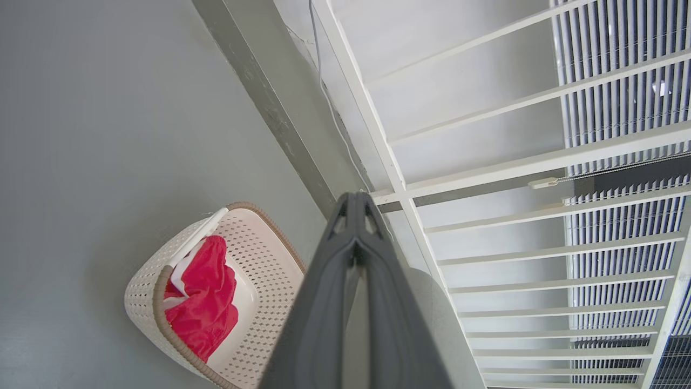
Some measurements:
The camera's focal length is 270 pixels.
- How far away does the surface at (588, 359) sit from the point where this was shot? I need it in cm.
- 113.1 centimeters.
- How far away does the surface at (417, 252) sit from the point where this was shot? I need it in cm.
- 135.8 centimeters.
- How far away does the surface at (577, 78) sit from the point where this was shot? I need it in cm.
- 66.7 centimeters.
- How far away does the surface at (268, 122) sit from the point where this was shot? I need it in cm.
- 74.6 centimeters.
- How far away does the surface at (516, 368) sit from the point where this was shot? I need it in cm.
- 136.0 centimeters.
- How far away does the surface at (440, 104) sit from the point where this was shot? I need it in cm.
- 98.8 centimeters.
